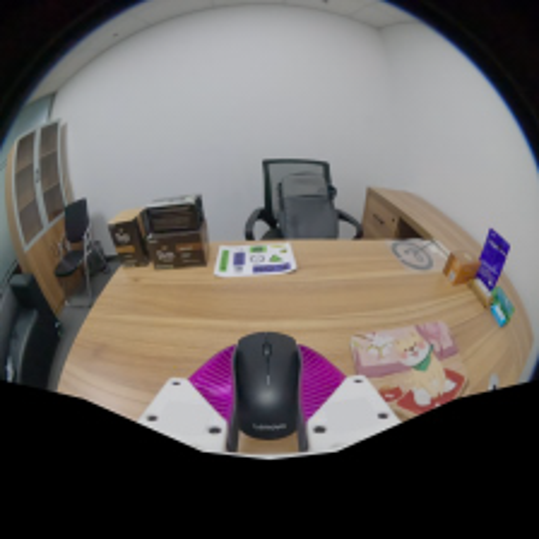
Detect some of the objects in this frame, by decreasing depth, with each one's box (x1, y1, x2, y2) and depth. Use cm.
black office chair: [245, 159, 363, 241]; 116.8 cm
wooden cabinet: [363, 188, 431, 238]; 111.3 cm
gray backpack: [277, 173, 339, 238]; 110.8 cm
white sticker sheet: [214, 243, 296, 277]; 54.6 cm
brown cardboard box: [147, 221, 209, 270]; 48.2 cm
brown cardboard box: [108, 209, 149, 267]; 44.9 cm
cartoon dog mouse pad: [351, 322, 467, 419]; 26.7 cm

